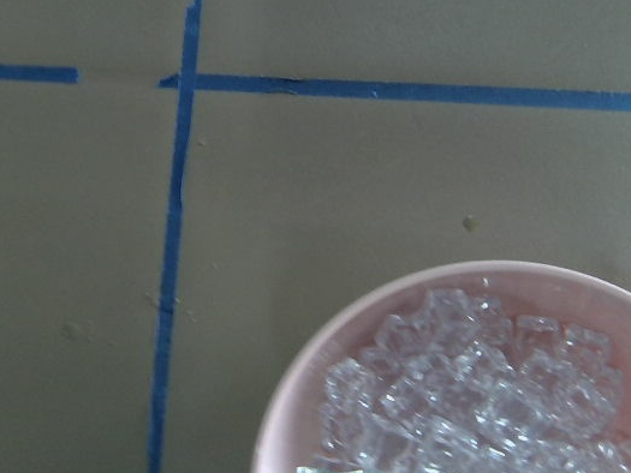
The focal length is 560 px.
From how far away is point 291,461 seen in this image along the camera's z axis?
276mm

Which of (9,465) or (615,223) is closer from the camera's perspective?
(615,223)

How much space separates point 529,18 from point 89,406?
348 mm

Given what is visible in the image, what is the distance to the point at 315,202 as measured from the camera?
0.33 m

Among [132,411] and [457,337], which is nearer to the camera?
[457,337]

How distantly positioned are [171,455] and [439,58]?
0.28m

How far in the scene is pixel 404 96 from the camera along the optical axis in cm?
32.1

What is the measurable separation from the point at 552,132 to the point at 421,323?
0.437 ft

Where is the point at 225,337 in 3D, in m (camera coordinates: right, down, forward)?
(-0.054, 0.061, 0.333)

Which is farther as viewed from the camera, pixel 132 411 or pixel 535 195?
pixel 132 411

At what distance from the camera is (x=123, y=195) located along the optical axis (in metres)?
0.34

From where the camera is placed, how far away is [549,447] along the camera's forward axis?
10.67 inches

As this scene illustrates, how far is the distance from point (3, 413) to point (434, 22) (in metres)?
0.36

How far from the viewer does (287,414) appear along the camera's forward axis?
256mm

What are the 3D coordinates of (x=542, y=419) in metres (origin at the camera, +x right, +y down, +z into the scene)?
(0.108, 0.087, 0.272)

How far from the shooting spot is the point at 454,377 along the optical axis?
277mm

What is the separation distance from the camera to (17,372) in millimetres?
348

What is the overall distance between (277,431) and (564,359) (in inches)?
5.57

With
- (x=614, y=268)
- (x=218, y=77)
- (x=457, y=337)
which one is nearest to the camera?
(x=457, y=337)

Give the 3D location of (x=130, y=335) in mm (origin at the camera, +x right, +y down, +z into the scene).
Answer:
(-114, 61, 340)

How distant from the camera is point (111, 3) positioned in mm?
341

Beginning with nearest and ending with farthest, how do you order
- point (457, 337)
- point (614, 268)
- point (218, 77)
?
point (457, 337), point (614, 268), point (218, 77)

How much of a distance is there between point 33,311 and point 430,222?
0.828ft
